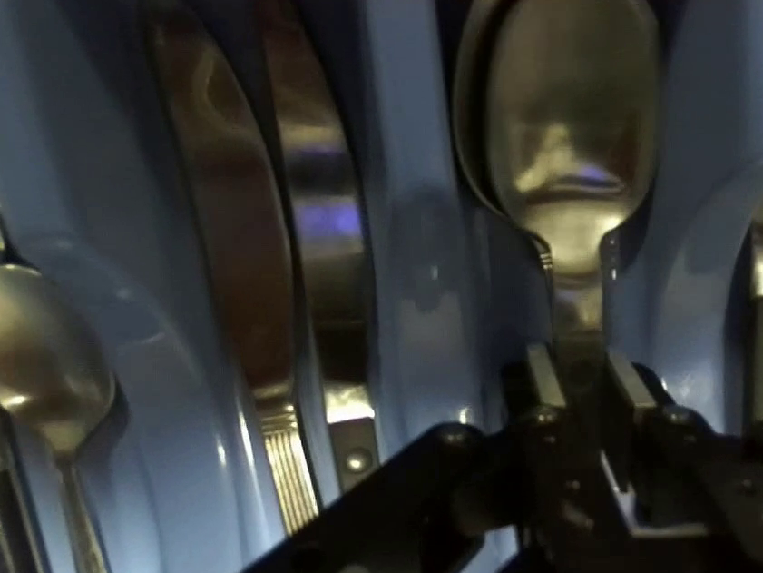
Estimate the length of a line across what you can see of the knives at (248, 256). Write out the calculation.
Physical size ~ 2.0 cm
Endpoints: (207, 267), (291, 246)
Size in pixels = sqrt((291 - 207)**2 + (267 - 246)**2) = 87 px
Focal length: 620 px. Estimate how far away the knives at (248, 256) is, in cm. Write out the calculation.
Depth = focal length * physical size / size in pixels = 620 * 2.0 / 87 = 14.3 cm
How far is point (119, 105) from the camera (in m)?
0.128
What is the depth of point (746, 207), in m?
0.137
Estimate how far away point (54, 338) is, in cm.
14.4
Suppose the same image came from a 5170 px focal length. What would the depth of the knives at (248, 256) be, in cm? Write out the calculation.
Depth = focal length * physical size / size in pixels = 5170 * 2.0 / 87 = 118.9 cm
